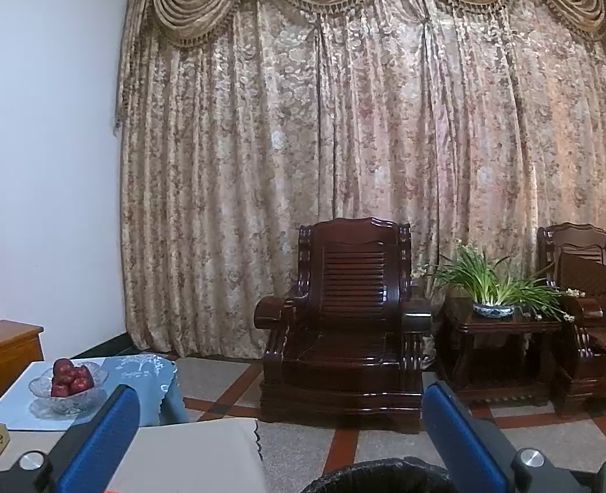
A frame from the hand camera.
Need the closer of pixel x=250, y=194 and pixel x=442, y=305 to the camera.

pixel x=442, y=305

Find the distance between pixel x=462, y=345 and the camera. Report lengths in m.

1.61 metres

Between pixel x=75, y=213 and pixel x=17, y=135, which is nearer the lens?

pixel x=17, y=135

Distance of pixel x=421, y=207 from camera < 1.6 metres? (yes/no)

no

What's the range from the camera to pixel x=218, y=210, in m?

2.54 metres

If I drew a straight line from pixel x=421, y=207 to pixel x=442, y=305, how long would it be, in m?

0.64 metres

